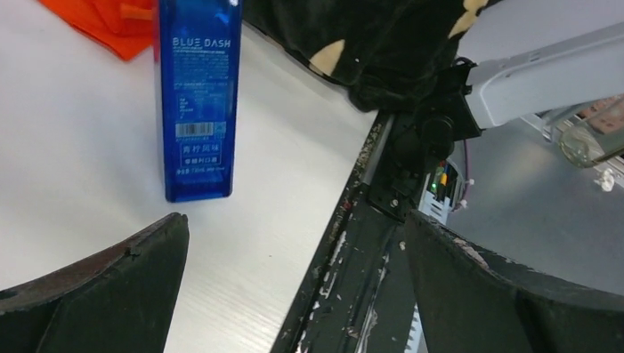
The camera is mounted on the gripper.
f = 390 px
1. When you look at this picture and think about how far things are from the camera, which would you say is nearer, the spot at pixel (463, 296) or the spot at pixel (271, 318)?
the spot at pixel (463, 296)
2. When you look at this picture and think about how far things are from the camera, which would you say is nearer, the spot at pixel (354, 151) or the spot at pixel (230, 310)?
the spot at pixel (230, 310)
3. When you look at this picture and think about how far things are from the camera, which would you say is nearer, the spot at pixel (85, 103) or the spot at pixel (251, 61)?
the spot at pixel (85, 103)
